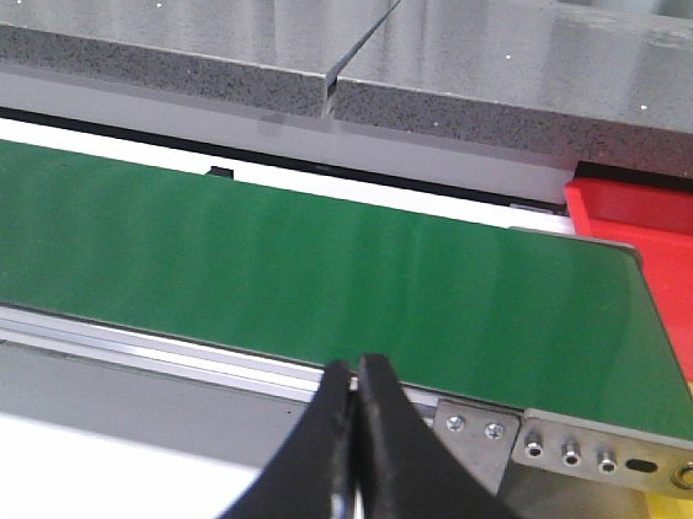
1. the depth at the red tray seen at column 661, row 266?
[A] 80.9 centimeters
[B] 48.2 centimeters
[B] 48.2 centimeters
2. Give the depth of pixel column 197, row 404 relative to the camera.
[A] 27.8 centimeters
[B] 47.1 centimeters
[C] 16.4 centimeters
[A] 27.8 centimeters
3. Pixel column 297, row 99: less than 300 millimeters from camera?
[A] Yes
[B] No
[B] No
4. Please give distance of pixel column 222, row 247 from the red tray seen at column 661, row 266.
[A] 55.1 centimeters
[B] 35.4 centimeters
[B] 35.4 centimeters
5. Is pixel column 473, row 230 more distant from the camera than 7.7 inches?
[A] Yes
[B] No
[A] Yes
